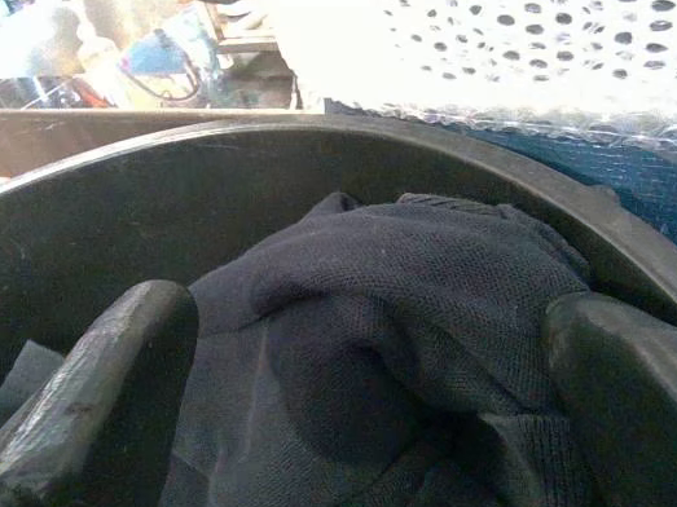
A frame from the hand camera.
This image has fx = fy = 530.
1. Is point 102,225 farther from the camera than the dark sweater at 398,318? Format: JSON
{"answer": true}
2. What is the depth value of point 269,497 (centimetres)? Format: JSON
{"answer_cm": 11.4}
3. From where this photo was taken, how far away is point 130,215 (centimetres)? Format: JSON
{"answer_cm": 21.3}
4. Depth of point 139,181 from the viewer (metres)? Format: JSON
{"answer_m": 0.207}
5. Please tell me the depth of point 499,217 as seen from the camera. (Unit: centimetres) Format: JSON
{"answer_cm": 12.6}
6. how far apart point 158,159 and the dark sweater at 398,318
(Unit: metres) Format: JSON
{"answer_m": 0.149}
